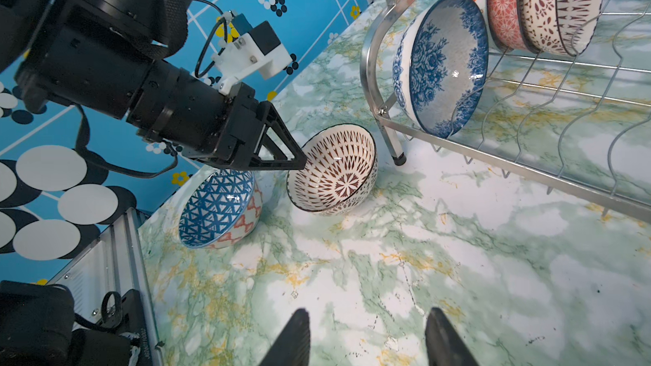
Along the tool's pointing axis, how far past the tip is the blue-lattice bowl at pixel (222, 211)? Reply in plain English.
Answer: In the gripper's forward direction, the gap from the tips to the blue-lattice bowl at pixel (222, 211) measures 274 mm.
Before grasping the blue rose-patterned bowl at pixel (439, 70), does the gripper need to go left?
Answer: no
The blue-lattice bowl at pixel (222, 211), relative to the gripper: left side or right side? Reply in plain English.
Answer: The side of the gripper that the blue-lattice bowl at pixel (222, 211) is on is the left.
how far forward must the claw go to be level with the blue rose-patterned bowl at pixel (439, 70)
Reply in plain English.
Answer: The approach-axis offset between the TCP and the blue rose-patterned bowl at pixel (439, 70) is 256 mm.
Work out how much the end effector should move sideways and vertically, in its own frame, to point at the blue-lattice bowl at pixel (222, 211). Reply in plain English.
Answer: The in-plane displacement from the gripper axis to the blue-lattice bowl at pixel (222, 211) amounts to 207 mm left and 151 mm down.
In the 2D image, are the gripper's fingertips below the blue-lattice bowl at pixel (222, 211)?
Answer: Yes.
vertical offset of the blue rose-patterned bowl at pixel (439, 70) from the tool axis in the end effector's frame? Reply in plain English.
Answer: In the gripper's frame, the blue rose-patterned bowl at pixel (439, 70) sits relative to its pointing line, up or down, at 39 mm up.
